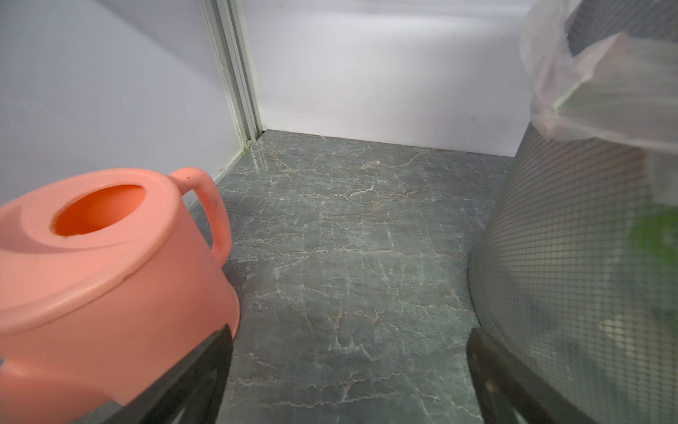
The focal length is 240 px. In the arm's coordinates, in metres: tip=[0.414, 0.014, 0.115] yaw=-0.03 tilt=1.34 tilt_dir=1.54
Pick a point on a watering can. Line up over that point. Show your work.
Watering can: at (109, 257)
Where the gripper would land: (339, 415)
Gap right in the image ≈ -0.101 m
Gap up in the image ≈ 0.029 m
Image right, in the arm's axes = (cos(yaw), sin(yaw)) = (cos(-0.03), sin(-0.03)) = (1.000, -0.030)
Image up, in the arm's axes = (-sin(yaw), cos(yaw)) = (0.030, 1.000)
Move = gap right × image right + gap up × image up = -0.101 × (1.000, -0.030) + 0.029 × (0.030, 1.000) = (-0.100, 0.032) m
New position = tip + move = (0.414, 0.014) + (-0.100, 0.032) = (0.314, 0.046) m
Distance to move = √((-0.100)² + 0.032²) = 0.105 m
Lined up before moving (within 0.02 m)? 0.105 ≥ 0.02, so no
